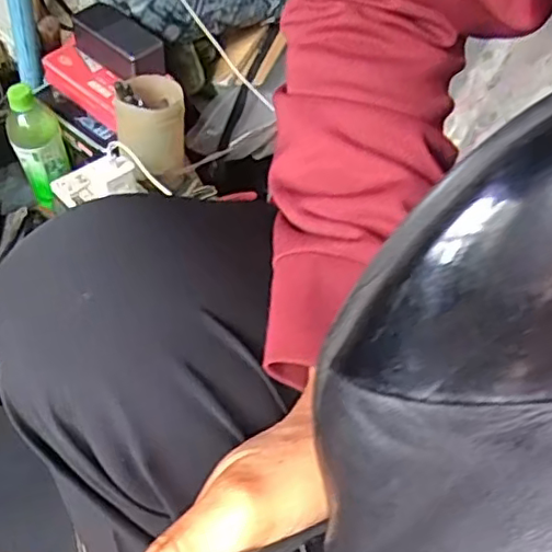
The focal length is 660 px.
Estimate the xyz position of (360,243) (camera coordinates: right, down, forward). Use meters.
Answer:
(0.033, -0.013, 0.275)

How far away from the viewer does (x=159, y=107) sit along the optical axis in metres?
0.713

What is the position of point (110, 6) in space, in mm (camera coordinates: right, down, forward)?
(-203, -330, 794)

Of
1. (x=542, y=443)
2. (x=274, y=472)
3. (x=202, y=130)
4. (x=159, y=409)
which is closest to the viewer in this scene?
(x=542, y=443)

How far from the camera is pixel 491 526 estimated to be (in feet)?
0.538

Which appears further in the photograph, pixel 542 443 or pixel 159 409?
pixel 159 409

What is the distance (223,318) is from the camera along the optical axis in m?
0.269

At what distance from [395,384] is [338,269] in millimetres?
124

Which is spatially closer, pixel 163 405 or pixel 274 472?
pixel 274 472

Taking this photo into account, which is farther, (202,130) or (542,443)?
(202,130)

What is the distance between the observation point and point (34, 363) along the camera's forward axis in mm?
251

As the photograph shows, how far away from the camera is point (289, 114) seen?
31.7 centimetres

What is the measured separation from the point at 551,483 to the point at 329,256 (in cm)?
13.4

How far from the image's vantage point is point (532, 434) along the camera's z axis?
0.156 metres

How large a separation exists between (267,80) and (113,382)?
0.678 metres

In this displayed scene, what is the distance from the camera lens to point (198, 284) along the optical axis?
27.4 cm

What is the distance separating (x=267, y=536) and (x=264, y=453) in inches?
1.10

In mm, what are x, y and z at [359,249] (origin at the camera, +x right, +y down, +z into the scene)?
(33, -11, 273)

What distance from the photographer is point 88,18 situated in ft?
2.514

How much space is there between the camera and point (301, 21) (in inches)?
12.87

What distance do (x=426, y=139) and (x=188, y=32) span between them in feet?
1.946

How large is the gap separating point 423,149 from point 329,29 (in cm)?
7.3

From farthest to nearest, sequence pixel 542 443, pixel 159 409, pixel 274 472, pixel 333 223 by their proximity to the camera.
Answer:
pixel 333 223, pixel 159 409, pixel 274 472, pixel 542 443
